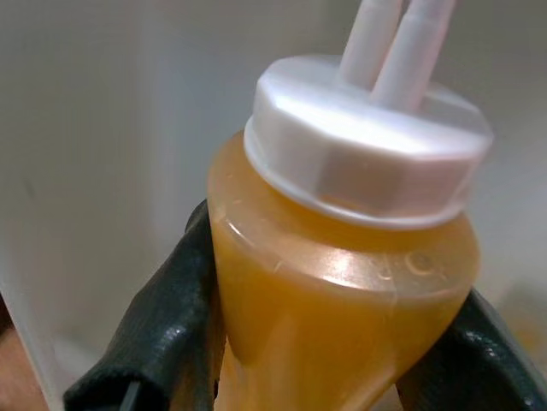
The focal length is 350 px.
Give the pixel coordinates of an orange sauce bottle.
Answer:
(342,282)

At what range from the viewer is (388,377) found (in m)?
0.06

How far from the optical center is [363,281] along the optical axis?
0.180ft

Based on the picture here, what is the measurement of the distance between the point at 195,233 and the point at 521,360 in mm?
59

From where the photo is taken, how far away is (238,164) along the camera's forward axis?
2.49 inches

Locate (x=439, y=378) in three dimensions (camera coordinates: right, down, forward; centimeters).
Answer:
(3.0, 3.1, 6.0)

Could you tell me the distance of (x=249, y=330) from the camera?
0.06 meters

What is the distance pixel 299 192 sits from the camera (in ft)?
0.20

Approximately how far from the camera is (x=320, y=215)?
0.195 ft

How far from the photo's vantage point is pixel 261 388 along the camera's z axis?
2.60 inches

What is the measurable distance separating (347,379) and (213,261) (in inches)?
1.26

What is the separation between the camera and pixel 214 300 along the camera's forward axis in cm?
6.2

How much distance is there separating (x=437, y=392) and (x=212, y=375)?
0.04 m

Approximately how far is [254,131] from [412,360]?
0.05m

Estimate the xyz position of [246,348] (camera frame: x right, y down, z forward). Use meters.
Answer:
(-0.005, 0.028, 0.064)
